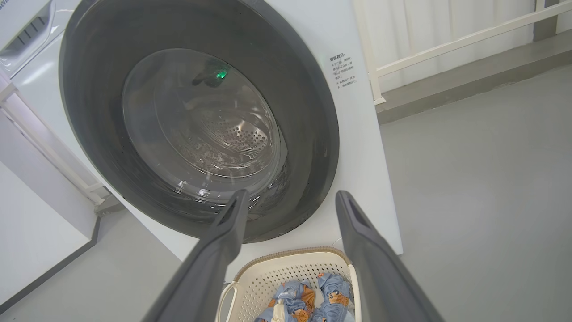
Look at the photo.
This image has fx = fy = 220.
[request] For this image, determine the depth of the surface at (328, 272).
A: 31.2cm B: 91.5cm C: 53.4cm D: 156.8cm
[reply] C: 53.4cm
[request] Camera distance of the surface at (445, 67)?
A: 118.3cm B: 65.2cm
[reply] A: 118.3cm
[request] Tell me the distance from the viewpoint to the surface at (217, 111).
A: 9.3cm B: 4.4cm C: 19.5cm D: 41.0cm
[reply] D: 41.0cm
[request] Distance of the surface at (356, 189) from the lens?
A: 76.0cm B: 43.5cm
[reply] B: 43.5cm
